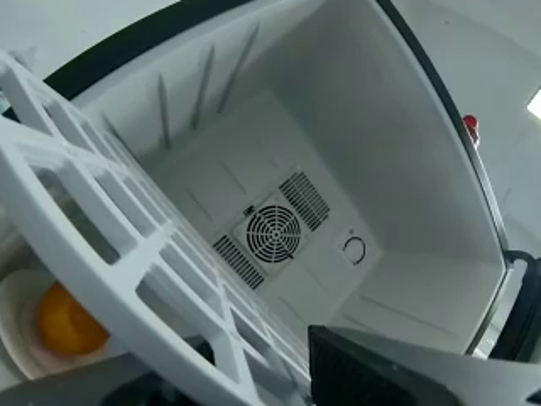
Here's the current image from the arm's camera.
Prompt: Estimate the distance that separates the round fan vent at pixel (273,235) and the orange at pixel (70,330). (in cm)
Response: 25.7 centimetres

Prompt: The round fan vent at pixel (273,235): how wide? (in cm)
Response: 7.8 centimetres

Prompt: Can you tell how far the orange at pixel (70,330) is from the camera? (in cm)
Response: 15.2 centimetres

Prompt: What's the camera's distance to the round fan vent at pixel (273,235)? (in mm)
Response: 350 millimetres

